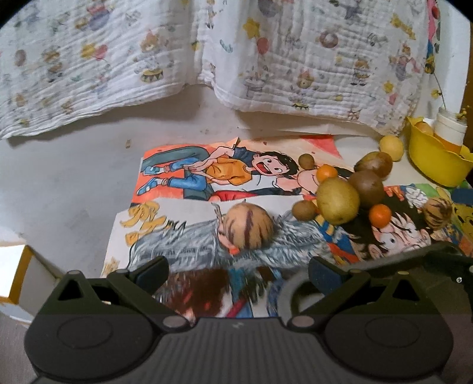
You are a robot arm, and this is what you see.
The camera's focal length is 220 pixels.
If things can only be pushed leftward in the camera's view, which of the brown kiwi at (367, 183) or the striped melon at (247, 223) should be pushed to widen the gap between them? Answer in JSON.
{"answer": "the striped melon"}
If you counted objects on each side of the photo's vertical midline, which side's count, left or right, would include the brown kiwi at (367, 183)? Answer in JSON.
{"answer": "right"}
